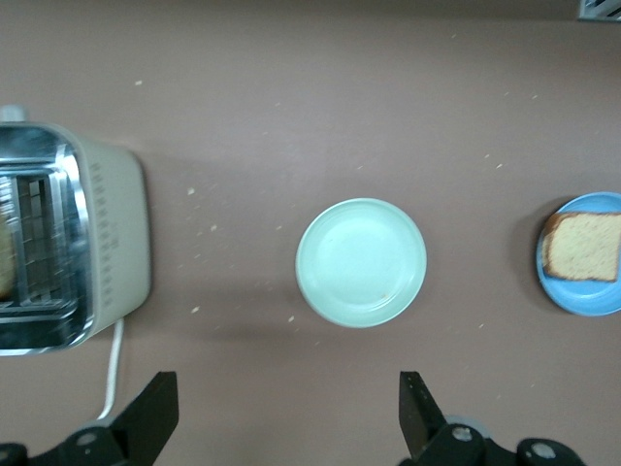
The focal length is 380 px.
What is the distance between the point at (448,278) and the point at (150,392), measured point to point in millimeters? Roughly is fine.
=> 552 millimeters.
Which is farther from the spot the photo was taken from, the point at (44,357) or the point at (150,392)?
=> The point at (44,357).
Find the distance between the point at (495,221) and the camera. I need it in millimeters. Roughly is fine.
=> 605 millimeters.
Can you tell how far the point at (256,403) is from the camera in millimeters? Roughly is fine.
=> 609 millimeters.
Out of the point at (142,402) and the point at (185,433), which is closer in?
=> The point at (142,402).
